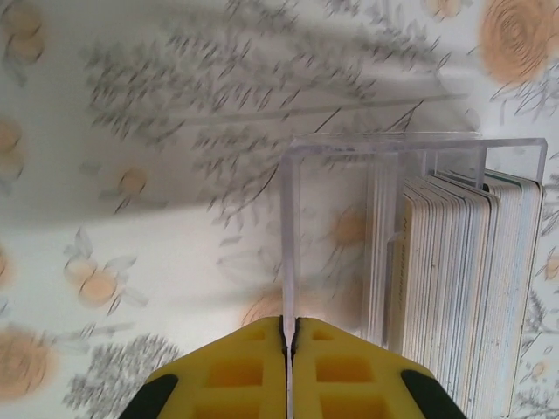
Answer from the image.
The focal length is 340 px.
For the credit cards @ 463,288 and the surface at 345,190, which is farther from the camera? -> surface at 345,190
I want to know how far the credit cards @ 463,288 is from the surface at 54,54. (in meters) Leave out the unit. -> 0.153
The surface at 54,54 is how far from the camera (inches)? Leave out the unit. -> 4.3
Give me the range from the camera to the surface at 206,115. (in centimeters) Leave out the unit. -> 12.6
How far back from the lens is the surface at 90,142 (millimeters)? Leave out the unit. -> 117
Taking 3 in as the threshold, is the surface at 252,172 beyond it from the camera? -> Yes
